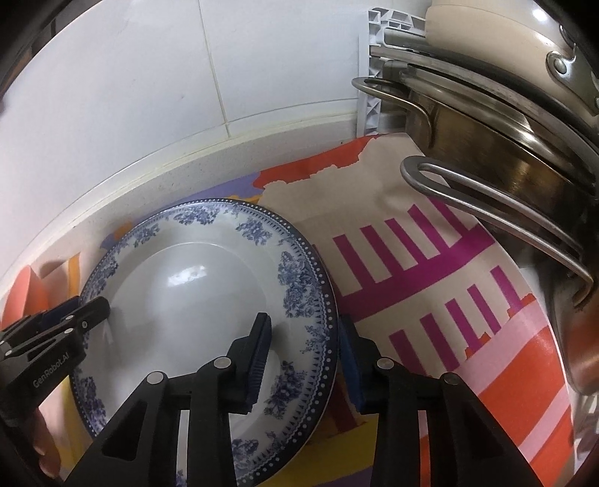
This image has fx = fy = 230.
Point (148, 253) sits 158 millimetres from the camera.
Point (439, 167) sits 97 millimetres from the camera.
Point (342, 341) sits 99 millimetres from the camera.
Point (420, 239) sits 157 millimetres from the camera.
